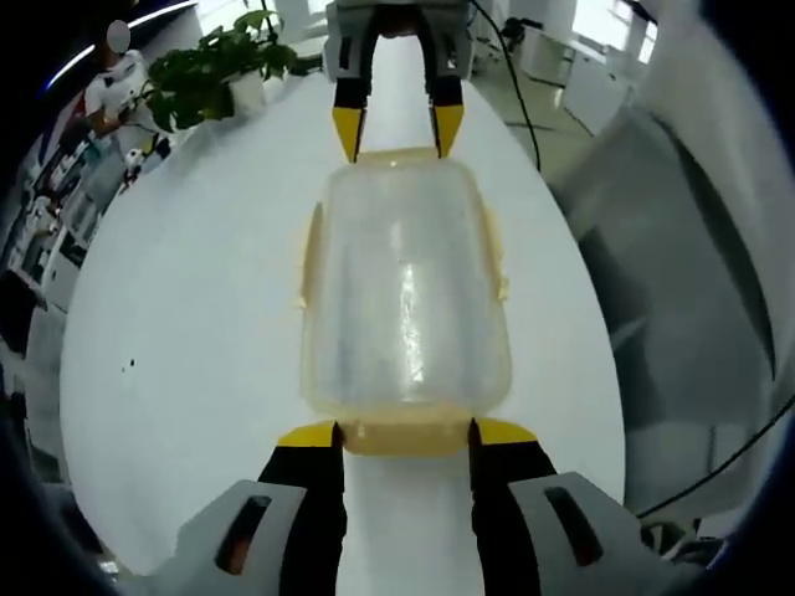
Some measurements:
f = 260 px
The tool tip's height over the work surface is 0.082 m.
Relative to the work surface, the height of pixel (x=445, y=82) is 0.150 m.
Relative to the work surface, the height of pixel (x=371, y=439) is 0.091 m.
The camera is 0.216 m above the work surface.
